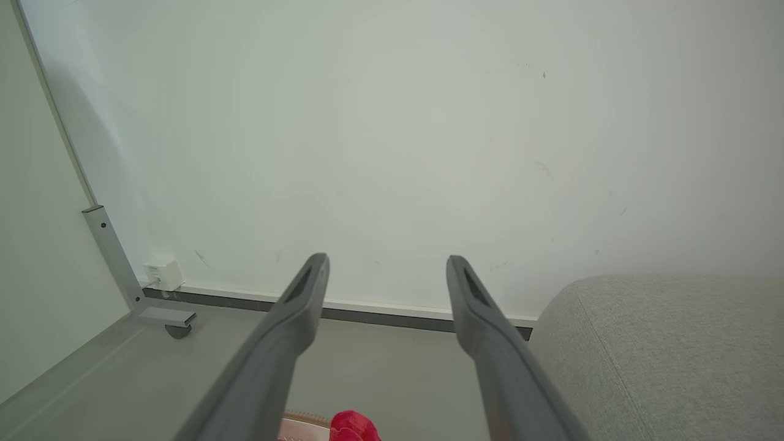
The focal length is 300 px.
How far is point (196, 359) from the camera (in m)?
0.748
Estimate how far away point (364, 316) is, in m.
0.822
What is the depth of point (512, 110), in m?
0.532
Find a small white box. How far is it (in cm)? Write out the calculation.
Pixel: (162, 268)
Edges: (157, 258), (170, 290)
Apparent size = √((170 - 157)² + (290 - 258)²) = 35 px
Real size ≈ 10.6 cm
Depth = focal length × real size / apparent size = 300 × 10.6 / 35 = 90.9 cm
